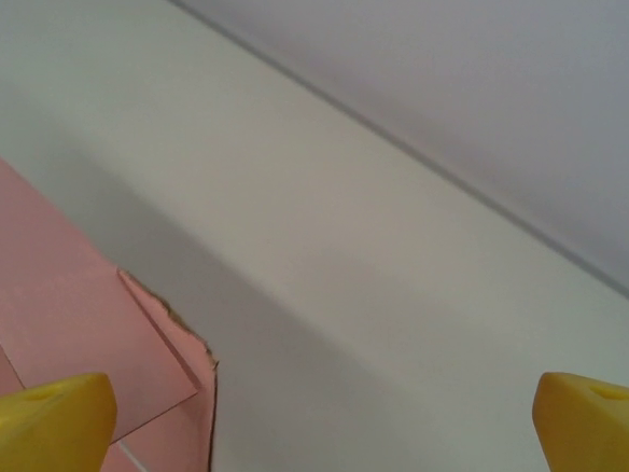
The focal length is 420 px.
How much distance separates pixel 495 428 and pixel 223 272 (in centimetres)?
24.2

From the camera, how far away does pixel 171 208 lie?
1.199 ft

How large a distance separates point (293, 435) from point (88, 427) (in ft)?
0.70

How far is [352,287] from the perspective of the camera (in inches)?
14.31

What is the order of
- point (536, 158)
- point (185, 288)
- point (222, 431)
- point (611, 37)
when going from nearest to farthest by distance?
point (222, 431)
point (185, 288)
point (611, 37)
point (536, 158)

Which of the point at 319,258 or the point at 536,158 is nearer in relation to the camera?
the point at 319,258

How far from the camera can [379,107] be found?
58.9cm

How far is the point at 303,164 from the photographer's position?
1.468 ft

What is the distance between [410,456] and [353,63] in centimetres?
49.0

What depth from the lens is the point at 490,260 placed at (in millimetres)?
431

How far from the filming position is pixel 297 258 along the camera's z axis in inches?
14.47

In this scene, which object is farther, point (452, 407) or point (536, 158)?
point (536, 158)

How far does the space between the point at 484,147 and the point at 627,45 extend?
18.0cm

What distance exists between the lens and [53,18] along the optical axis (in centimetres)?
49.3

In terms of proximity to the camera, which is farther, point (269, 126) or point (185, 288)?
point (269, 126)

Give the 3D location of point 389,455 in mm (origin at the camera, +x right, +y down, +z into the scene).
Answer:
(51, 148, 284)

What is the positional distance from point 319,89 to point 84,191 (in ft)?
1.06

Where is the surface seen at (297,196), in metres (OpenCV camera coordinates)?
(-0.016, -0.039, 0.415)

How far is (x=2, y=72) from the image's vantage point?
1.362ft

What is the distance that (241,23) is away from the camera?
0.64 metres

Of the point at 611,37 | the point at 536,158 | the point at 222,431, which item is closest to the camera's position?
the point at 222,431

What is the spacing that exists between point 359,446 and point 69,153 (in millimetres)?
339

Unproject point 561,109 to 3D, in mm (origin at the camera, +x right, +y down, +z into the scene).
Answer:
(280, -143, 464)
